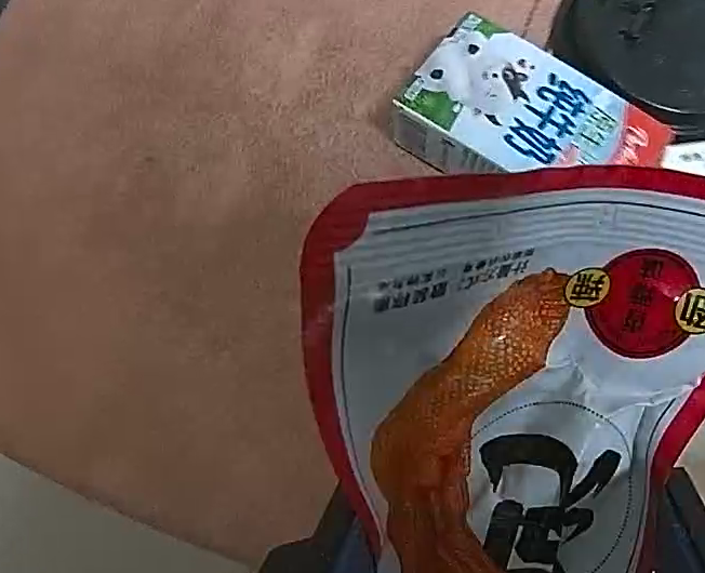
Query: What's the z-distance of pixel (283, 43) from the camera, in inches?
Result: about 13.2 in
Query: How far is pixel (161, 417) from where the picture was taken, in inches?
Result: about 11.7 in
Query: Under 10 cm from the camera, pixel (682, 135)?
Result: no
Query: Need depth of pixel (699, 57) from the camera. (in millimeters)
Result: about 302 mm
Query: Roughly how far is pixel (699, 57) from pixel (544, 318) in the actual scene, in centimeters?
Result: about 28.6 cm
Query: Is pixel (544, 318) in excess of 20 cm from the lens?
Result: no
